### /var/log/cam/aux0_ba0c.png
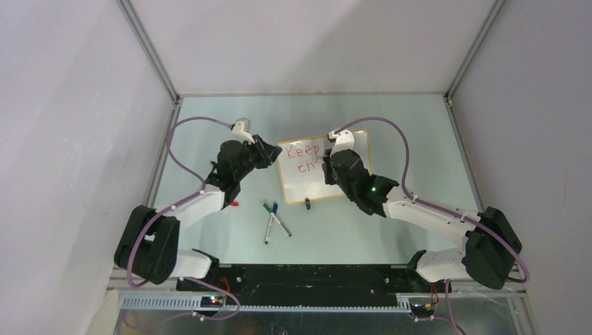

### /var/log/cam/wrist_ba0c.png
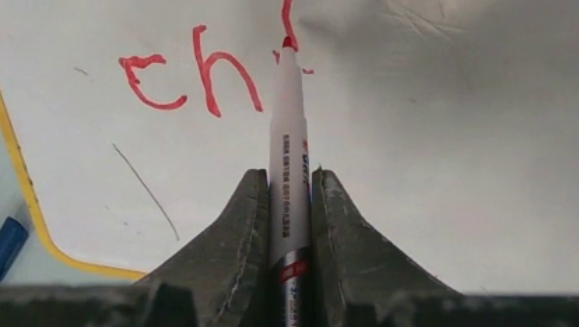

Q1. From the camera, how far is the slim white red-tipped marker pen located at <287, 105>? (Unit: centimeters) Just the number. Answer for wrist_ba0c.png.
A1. 15.9

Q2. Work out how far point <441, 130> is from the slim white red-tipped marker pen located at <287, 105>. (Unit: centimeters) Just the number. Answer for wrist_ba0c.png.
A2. 8.1

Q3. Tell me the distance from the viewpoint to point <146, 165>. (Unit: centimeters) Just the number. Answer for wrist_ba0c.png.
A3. 25.5

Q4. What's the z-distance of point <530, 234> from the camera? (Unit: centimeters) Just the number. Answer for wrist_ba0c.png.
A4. 23.9

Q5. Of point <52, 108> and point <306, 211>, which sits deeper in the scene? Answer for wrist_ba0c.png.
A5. point <52, 108>

